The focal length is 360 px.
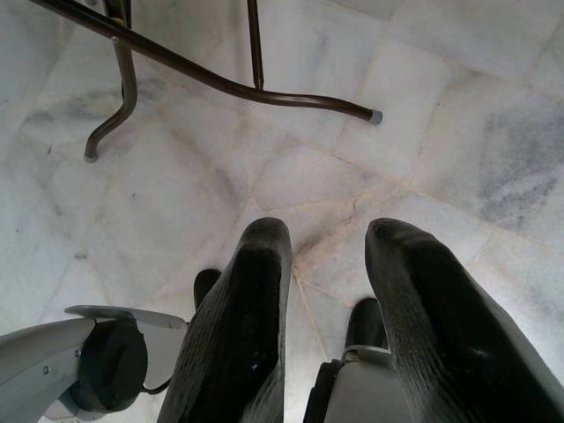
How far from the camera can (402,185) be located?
0.65m

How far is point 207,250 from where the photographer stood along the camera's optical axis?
0.72 m

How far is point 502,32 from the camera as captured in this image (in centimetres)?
66.2

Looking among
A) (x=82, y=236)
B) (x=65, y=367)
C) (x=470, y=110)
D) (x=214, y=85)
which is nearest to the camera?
(x=65, y=367)

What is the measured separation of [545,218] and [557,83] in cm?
24.6

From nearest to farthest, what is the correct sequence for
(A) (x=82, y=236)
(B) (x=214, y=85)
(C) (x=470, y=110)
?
(B) (x=214, y=85) < (C) (x=470, y=110) < (A) (x=82, y=236)

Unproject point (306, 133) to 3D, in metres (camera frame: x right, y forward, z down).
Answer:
(0.047, 0.706, -0.153)

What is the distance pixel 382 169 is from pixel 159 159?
1.539ft

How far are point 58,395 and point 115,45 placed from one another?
0.41 m

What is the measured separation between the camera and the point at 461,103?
25.75 inches

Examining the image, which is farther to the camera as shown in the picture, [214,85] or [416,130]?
[416,130]

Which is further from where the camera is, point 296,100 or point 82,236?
point 82,236

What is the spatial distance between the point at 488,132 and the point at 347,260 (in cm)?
34.2

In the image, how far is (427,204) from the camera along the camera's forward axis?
635 mm

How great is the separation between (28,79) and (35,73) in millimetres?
25

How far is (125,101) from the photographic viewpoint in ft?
2.01

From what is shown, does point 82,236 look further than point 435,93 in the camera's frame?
Yes

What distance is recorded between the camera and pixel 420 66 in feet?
2.23

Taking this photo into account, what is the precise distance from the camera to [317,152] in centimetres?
69.5

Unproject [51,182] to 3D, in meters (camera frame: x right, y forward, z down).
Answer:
(-0.543, 0.832, -0.066)

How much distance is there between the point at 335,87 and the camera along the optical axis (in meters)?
0.71

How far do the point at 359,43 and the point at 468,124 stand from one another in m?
0.27

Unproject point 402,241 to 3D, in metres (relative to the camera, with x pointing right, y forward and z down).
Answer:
(0.026, 0.079, 0.007)
